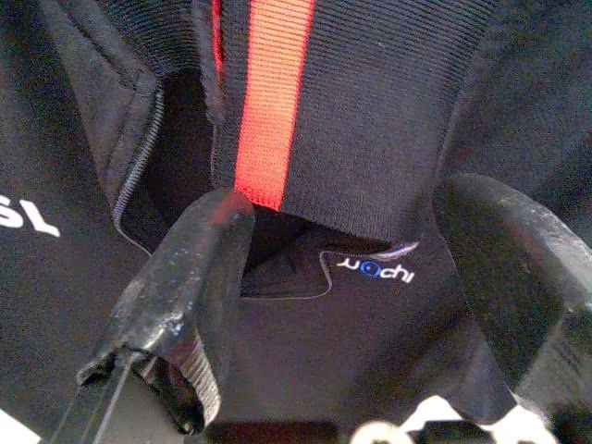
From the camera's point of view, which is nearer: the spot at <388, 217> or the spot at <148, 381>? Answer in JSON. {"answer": "spot at <148, 381>"}
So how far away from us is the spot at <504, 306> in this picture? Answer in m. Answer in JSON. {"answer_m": 0.073}
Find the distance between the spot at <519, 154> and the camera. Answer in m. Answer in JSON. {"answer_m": 0.122}
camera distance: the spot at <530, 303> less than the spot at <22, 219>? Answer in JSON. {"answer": true}
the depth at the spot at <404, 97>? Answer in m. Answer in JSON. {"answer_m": 0.100}
